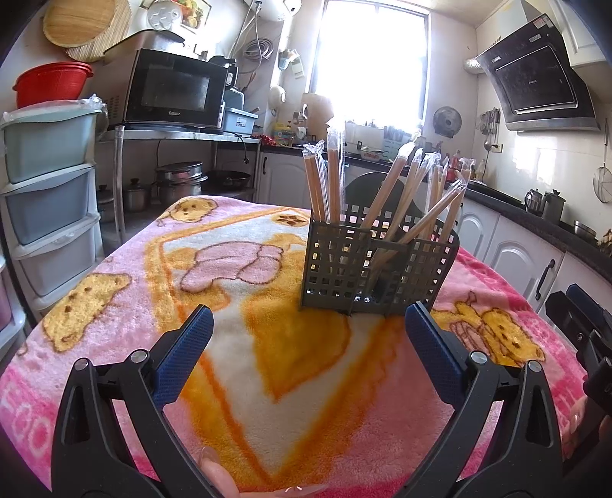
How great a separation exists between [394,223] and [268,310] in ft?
0.583

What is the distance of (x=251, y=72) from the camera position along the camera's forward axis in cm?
150.5

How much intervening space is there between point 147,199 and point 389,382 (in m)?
1.103

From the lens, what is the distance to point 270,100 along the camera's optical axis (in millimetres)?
1687

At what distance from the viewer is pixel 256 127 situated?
154.6 centimetres

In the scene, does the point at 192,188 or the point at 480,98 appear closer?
the point at 192,188

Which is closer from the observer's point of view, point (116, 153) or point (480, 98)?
point (116, 153)

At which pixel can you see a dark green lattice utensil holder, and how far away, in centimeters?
(377, 270), 25.0 centimeters

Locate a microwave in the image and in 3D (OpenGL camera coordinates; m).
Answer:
[176,90], at (-0.438, 0.522, -0.586)

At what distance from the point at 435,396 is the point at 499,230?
2.744 ft

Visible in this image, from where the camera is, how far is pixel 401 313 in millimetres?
274

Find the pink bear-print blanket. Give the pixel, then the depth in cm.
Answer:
[249, 299], 26.7 cm

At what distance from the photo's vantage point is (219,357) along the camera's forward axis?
0.598 ft

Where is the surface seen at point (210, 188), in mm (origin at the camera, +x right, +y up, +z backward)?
(-560, 328, -1285)

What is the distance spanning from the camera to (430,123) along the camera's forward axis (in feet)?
5.652

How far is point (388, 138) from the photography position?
1861 millimetres

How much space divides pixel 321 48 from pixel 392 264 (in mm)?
2476

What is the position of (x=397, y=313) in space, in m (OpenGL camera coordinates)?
(0.117, -0.088, -0.274)

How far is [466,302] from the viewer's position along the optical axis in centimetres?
31.2

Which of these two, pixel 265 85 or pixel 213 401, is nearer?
pixel 213 401
